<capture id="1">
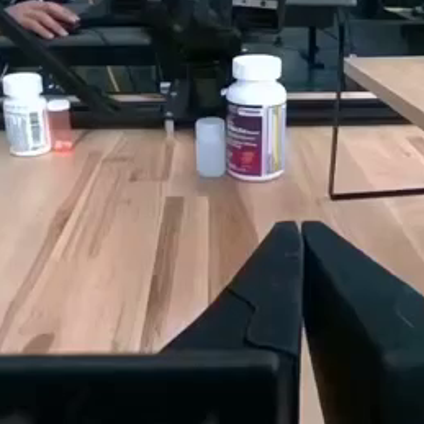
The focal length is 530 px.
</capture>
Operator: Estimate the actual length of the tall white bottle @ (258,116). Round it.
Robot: 14 centimetres, roughly.
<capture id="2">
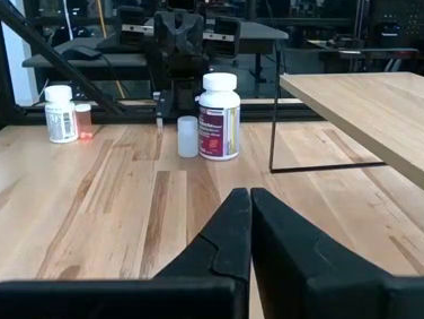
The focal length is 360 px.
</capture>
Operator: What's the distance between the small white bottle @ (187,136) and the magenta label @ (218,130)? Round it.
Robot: About 5 centimetres, straight-line.
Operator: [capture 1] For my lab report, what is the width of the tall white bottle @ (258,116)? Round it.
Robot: It measures about 6 centimetres.
